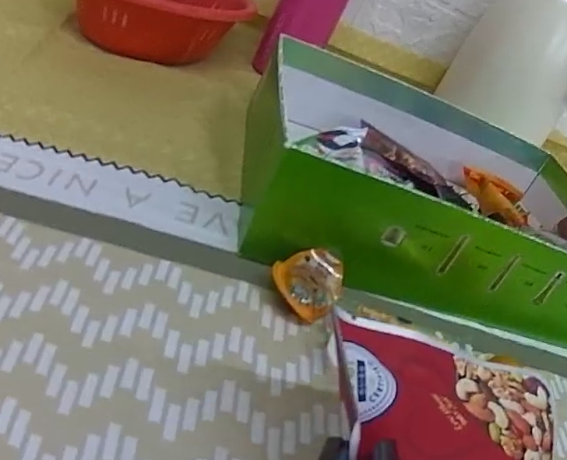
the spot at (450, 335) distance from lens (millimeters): 325
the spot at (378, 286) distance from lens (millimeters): 326
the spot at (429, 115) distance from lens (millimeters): 488
